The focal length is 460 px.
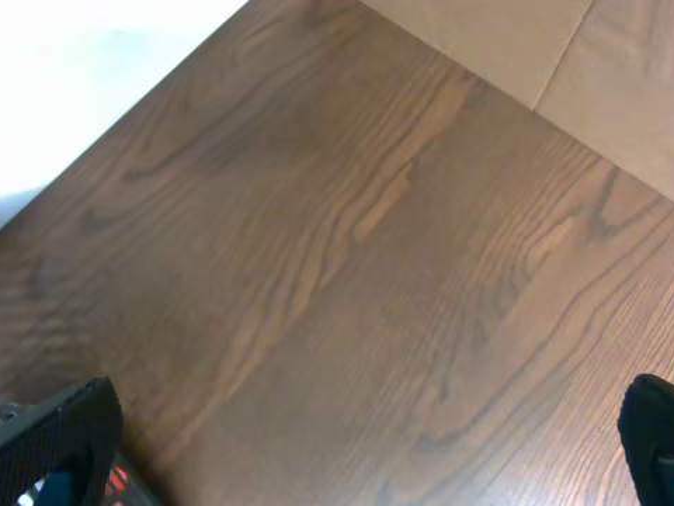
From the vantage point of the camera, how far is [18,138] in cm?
53.2

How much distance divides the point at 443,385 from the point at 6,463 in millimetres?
460

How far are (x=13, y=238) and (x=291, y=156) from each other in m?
0.351

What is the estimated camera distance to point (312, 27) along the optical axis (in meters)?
0.631

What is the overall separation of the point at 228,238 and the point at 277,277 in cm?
7.8

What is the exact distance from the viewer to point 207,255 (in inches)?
21.73

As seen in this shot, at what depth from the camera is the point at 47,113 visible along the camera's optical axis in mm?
536

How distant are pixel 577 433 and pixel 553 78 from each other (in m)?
0.393

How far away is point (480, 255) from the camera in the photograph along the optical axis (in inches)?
20.47

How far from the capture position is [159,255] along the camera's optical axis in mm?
558

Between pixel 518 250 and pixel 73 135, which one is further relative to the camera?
pixel 73 135

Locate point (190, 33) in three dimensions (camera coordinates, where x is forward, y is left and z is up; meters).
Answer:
(0.616, 0.193, 0.291)

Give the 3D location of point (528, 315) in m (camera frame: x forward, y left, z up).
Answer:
(0.496, -0.215, -0.070)

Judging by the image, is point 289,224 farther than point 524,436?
Yes

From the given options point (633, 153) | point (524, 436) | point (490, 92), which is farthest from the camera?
point (490, 92)

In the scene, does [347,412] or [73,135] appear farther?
[73,135]

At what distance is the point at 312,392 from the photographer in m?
0.496

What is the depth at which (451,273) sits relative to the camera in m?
0.517

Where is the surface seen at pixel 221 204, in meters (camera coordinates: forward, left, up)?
(0.569, 0.140, 0.059)

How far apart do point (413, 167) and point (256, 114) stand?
216 mm

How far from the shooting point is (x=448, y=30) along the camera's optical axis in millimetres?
563

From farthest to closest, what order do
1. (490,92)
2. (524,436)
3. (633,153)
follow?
(490,92)
(633,153)
(524,436)

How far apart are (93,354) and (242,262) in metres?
0.193
